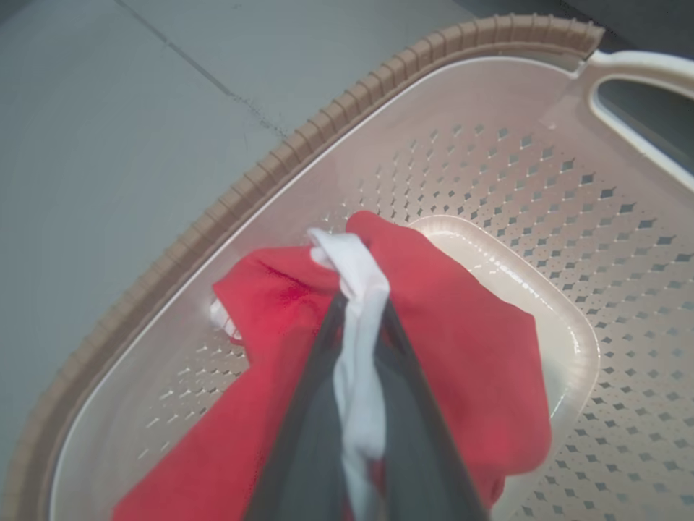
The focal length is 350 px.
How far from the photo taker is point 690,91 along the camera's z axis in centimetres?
10.3

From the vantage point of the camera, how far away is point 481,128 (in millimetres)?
180

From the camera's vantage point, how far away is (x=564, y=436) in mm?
202

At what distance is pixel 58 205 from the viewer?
0.332m

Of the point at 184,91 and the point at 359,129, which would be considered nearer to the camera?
the point at 359,129

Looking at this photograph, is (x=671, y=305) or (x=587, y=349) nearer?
(x=671, y=305)

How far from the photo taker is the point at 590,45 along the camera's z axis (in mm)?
119

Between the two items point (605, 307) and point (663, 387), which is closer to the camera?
point (663, 387)

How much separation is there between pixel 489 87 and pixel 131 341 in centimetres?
19.9

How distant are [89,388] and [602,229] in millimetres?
256

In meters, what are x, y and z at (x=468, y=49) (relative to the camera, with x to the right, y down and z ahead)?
(0.051, -0.089, 0.148)

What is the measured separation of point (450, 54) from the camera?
0.500ft

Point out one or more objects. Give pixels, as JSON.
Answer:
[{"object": "clothing", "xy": [470, 347]}]

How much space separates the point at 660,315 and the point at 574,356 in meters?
0.067

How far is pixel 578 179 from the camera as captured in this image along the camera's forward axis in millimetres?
168

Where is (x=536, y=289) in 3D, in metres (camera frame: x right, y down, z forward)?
(0.133, 0.020, 0.238)

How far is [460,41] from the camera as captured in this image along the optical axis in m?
0.146

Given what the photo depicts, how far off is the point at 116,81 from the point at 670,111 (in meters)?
0.511
